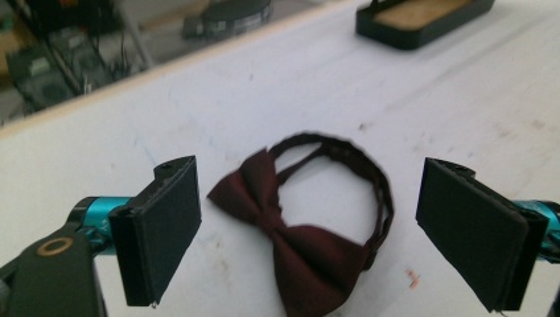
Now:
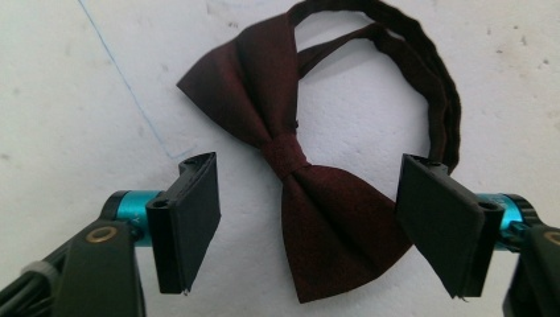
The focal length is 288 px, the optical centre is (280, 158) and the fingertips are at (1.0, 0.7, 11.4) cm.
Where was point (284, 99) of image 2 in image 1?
[268, 189]
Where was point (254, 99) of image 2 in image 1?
[251, 194]
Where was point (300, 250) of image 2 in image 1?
[287, 284]
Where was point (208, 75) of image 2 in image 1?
[224, 187]
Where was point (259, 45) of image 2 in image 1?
[252, 165]
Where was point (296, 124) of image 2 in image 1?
[280, 206]
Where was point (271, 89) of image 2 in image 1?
[260, 185]
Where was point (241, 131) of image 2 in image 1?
[243, 213]
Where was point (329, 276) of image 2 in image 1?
[312, 304]
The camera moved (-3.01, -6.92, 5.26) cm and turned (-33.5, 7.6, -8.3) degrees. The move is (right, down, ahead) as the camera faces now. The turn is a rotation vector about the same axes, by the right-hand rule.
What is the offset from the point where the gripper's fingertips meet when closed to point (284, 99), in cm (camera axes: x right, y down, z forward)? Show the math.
In image 1: (268, 189)
Lens distortion: small
Without the rotation = (268, 189) rotated by (33.5, -7.6, 8.3) degrees = (233, 3)
Parallax in y = 3 - 99 = -96 px
Pixels from centre = 3 - 158 = -155 px
Depth = (focal length * move down - pixels from centre * move ahead) / parallax = (288 * (-6.92) - (-155) * 5.26) / (-96) = (-1992.96 - (-815.3)) / (-96) = -1177.66 / (-96) = 12.3 cm
Right of the camera = (x - centre x) * depth / focal length = (284 - 280) * 12.3 / 288 = 0.2 cm
Down from the camera = (y - centre y) * depth / focal length = (99 - 158) * 12.3 / 288 = -2.5 cm
From the fingertips = (right, down, depth) - fingertips = (0.2, -2.5, 12.3) - (1.0, 0.7, 11.4) = (-0.8, -3.2, 0.9) cm
Between the fingers? no
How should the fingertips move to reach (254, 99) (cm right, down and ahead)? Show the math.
In image 1: (251, 194)
Lens distortion: small
Without the rotation = (251, 194) rotated by (33.5, -7.6, 8.3) degrees = (213, 5)
Parallax in y = 5 - 99 = -94 px
Pixels from centre = 5 - 158 = -153 px
Depth = (focal length * move down - pixels from centre * move ahead) / parallax = (288 * (-6.92) - (-153) * 5.26) / (-94) = (-1992.96 - (-804.78)) / (-94) = -1188.18 / (-94) = 12.6 cm
Right of the camera = (x - centre x) * depth / focal length = (254 - 280) * 12.6 / 288 = -1.1 cm
Down from the camera = (y - centre y) * depth / focal length = (99 - 158) * 12.6 / 288 = -2.6 cm
From the fingertips = (right, down, depth) - fingertips = (-1.1, -2.6, 12.6) - (1.0, 0.7, 11.4) = (-2.1, -3.3, 1.2) cm
Between the fingers? no
